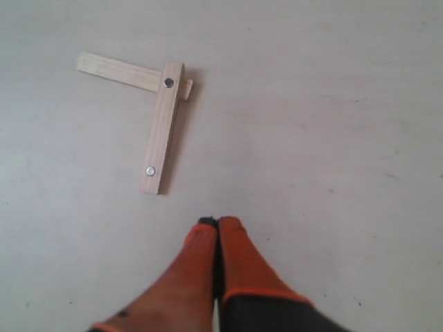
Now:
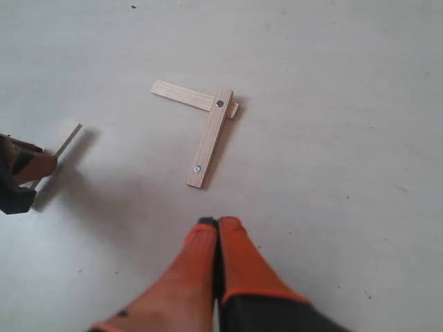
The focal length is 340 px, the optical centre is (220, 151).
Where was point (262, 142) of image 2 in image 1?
[226, 128]
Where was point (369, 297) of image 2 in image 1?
[360, 303]
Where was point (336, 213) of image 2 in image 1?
[319, 210]
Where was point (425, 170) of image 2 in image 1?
[416, 152]
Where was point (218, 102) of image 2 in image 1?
[166, 81]
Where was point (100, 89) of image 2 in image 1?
[9, 68]
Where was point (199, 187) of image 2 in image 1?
[155, 193]
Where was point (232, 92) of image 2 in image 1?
[183, 66]
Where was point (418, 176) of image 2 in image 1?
[409, 159]
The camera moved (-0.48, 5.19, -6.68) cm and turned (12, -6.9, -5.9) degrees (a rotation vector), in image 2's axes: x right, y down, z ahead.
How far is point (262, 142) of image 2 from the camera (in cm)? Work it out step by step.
Match in image 1: (226, 128)
Lens distortion: small
With the camera's turn undone = (226, 128) rotated by (-12, 6.9, 5.9) degrees = (266, 203)
Parallax in y = 203 - 142 = 61 px
Pixels from centre = 203 - 151 = 52 px
Depth = (focal length * move down - pixels from centre * move ahead) / parallax = (340 * 5.19 - 52 * (-6.68)) / 61 = (1764.6 - (-347.36)) / 61 = 2111.96 / 61 = 34.6 cm
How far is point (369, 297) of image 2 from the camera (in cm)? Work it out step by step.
Match in image 1: (360, 303)
Lens distortion: small
With the camera's turn undone = (360, 303) rotated by (-12, 6.9, 5.9) degrees = (411, 432)
Parallax in y = 432 - 297 = 135 px
Pixels from centre = 432 - 151 = 281 px
Depth = (focal length * move down - pixels from centre * move ahead) / parallax = (340 * 5.19 - 281 * (-6.68)) / 135 = (1764.6 - (-1877.08)) / 135 = 3641.68 / 135 = 27.0 cm
